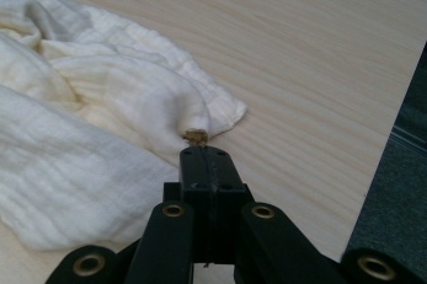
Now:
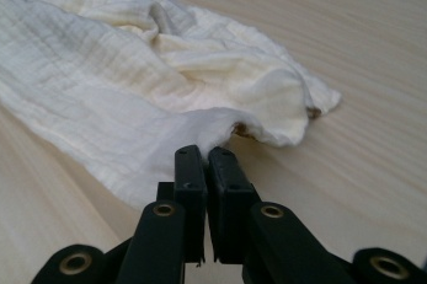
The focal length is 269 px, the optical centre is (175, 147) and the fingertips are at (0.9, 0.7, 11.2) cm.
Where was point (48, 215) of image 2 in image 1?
out of view
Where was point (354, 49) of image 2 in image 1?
[261, 54]
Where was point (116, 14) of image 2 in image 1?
out of view
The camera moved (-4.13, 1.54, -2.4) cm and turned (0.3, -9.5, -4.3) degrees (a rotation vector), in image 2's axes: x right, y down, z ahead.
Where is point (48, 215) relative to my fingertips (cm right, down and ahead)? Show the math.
In image 1: out of view, so can't triangulate
Depth ≈ 15.5 cm
Right of the camera = (x − centre x) × depth / focal length = (48 − 175) × 15.5 / 269 = -7.3 cm
Down from the camera = (y − centre y) × depth / focal length = (215 − 147) × 15.5 / 269 = 3.9 cm
Offset = (right, down, depth) − fingertips = (-7.3, 3.9, 15.5) − (0.9, 0.7, 11.2) = (-8.2, 3.2, 4.3) cm
Is that point where the fingertips would close? no
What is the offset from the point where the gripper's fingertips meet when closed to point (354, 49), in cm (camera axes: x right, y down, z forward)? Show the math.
In image 1: (261, 54)
Lens distortion: small
With the camera's turn undone = (261, 54) rotated by (-0.3, 9.5, 4.3) degrees = (321, 58)
Parallax in x = 321 − 354 = -33 px
Pixels from centre = 321 − 175 = 146 px
Depth = (focal length × move right − pixels from centre × move ahead) / parallax = (269 × (-4.13) − 146 × (-2.4)) / (-33) = (-1110.97 − (-350.4)) / (-33) = -760.57 / (-33) = 23.0 cm
Right of the camera ≈ 15.5 cm
Down from the camera ≈ -8.5 cm
Offset = (right, down, depth) − fingertips = (15.5, -8.5, 23.0) − (0.9, 0.7, 11.2) = (14.6, -9.2, 11.8) cm
Is that point where the fingertips would close? no
